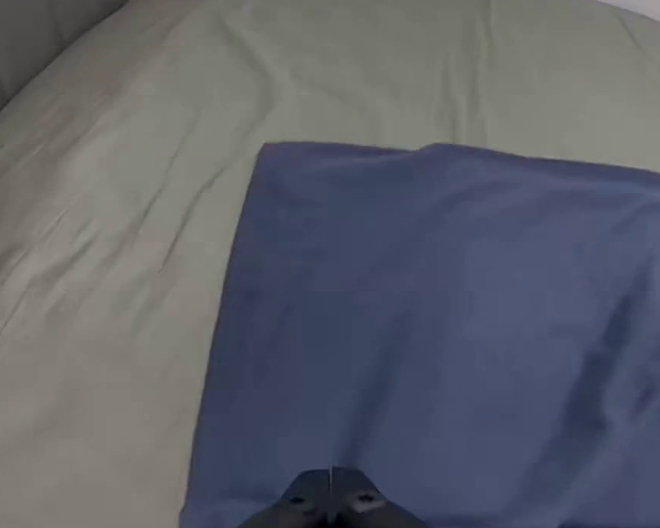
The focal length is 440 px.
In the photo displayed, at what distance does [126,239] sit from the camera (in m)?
0.293

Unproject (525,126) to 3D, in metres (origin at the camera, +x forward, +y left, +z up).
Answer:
(0.377, -0.185, 0.133)

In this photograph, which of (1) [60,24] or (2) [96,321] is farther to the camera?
(1) [60,24]

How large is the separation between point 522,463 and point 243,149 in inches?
12.01

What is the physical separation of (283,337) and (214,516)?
10.5 cm

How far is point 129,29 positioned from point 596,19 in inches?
31.79

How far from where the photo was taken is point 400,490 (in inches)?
7.49

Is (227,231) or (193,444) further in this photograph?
(227,231)

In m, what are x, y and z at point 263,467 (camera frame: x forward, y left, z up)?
(0.197, 0.033, -0.100)

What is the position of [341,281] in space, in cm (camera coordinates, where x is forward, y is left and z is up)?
(26.7, -0.7, -1.1)

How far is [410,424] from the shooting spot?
0.211 m

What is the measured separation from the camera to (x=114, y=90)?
44.2cm

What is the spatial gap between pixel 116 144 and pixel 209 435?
292 millimetres

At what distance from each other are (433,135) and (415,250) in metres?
0.135

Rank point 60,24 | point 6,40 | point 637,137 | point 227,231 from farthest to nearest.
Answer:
point 60,24
point 6,40
point 637,137
point 227,231

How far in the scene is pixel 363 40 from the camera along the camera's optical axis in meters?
0.487

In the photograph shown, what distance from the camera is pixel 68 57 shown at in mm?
539

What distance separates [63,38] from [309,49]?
16.96 inches

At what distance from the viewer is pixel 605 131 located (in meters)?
0.383

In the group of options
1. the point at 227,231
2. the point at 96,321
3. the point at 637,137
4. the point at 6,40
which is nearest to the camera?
the point at 96,321

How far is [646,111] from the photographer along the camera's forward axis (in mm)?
422

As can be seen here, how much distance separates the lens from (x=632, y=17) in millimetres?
690

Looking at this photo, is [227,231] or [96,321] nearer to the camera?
[96,321]
